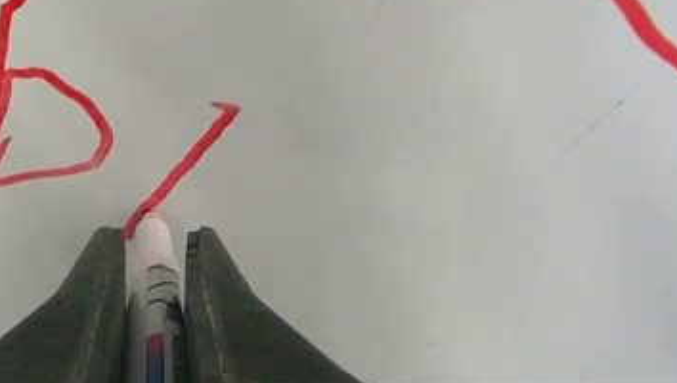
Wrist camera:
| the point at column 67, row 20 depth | 16.3 centimeters |
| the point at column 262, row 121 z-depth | 17.3 centimeters |
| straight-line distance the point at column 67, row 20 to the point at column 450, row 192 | 8.6 centimeters |
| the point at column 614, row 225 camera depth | 17.8 centimeters |
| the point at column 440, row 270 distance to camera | 19.1 centimeters |
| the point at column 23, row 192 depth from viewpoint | 19.4 centimeters |
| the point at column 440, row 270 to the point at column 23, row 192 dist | 10.0 centimeters |
